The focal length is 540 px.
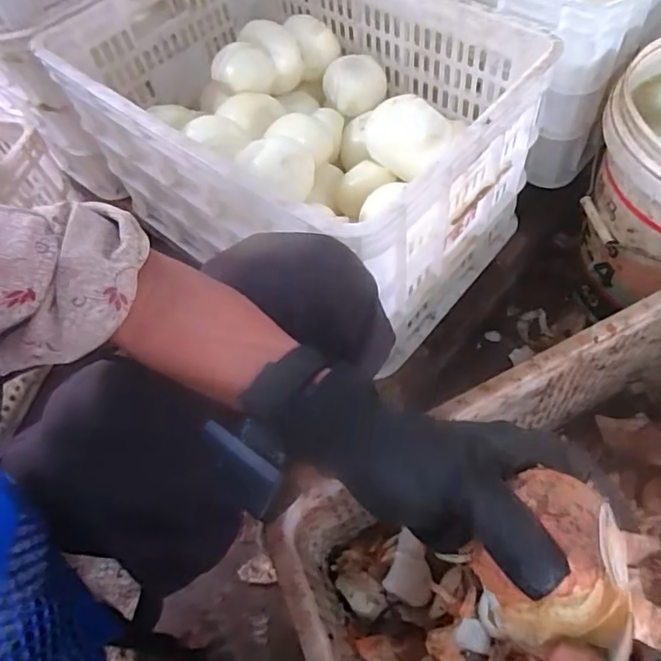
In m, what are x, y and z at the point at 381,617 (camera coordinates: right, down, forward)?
(0.060, 0.322, 0.643)

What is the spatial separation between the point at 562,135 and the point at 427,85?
199 millimetres

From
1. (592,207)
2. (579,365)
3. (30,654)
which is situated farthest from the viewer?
(592,207)

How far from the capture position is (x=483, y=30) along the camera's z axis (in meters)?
0.58

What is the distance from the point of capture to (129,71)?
2.382 feet

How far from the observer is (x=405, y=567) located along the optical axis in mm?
662

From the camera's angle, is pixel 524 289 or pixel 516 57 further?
pixel 524 289

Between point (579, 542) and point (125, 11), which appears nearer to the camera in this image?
point (579, 542)

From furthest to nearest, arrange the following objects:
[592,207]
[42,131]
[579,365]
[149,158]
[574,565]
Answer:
1. [42,131]
2. [592,207]
3. [149,158]
4. [579,365]
5. [574,565]

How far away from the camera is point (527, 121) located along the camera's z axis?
556mm

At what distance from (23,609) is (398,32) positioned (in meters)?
0.68

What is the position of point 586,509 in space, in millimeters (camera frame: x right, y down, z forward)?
(125, 85, 263)

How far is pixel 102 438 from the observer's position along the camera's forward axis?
0.42 m

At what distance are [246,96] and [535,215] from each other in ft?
1.50

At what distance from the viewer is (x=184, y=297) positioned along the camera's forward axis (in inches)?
13.92

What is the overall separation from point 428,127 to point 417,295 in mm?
189

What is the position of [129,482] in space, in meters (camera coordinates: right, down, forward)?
(-0.147, 0.109, 0.422)

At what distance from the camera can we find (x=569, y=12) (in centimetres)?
56.6

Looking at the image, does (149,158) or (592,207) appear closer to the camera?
(149,158)

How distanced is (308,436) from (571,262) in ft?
2.37

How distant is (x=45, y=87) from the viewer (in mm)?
696

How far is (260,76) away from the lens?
2.219 feet

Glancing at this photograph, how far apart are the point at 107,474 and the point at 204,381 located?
12.9 centimetres
